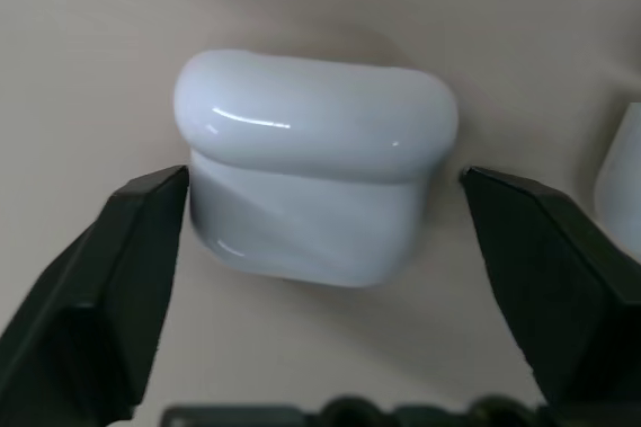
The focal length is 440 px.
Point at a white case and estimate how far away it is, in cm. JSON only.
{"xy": [315, 183], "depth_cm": 8.7}
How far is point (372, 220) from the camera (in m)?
0.09
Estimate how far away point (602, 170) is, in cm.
9.4
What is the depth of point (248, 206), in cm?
8.8
